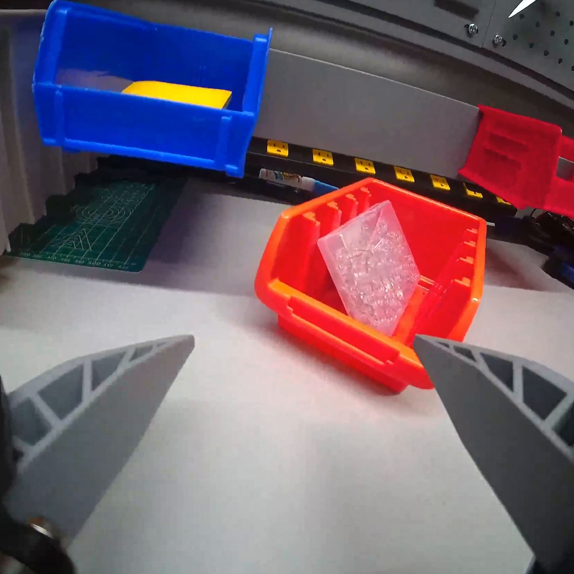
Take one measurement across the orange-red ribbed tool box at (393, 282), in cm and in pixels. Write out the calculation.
Actual size: about 10.4 cm
Opposite edges: (274, 228), (471, 319)
Size in pixels = sqrt((471 - 274)^2 + (319 - 228)^2) = 217 px
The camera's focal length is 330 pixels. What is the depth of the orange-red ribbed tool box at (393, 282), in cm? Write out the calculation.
Distance from the camera = focal length * actual size / size in pixels = 330 * 10.4 / 217 = 15.8 cm
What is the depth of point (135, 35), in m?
0.222
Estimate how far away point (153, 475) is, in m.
0.115
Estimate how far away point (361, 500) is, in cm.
12.4
